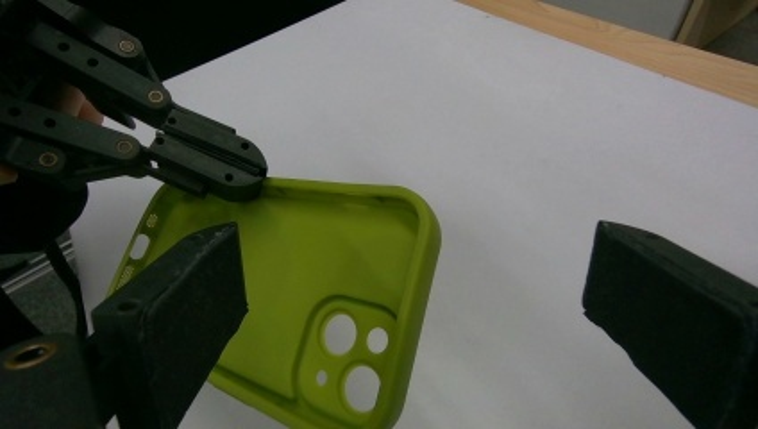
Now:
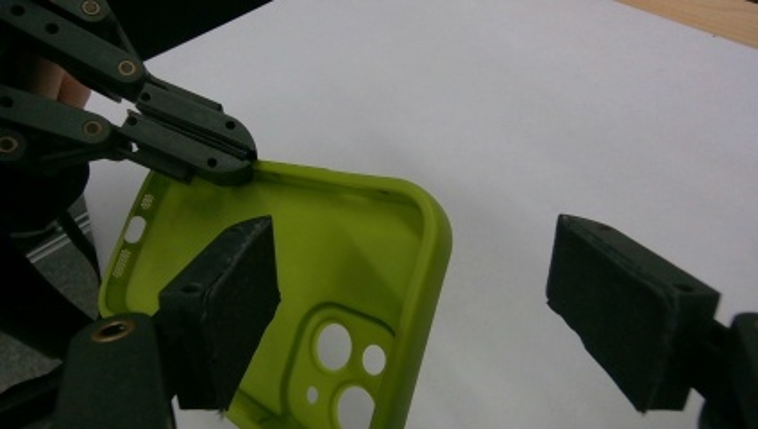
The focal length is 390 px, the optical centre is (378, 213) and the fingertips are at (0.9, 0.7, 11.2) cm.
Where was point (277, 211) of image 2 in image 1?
[283, 222]
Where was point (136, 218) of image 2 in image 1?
[141, 236]
